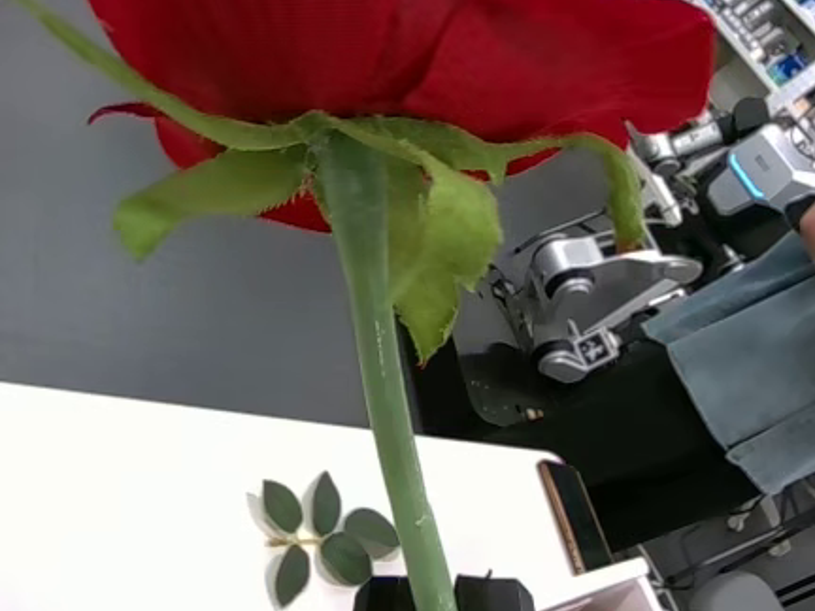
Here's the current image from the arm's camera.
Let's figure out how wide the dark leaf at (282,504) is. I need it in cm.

2.7 centimeters

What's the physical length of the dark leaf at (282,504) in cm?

4.2 centimeters

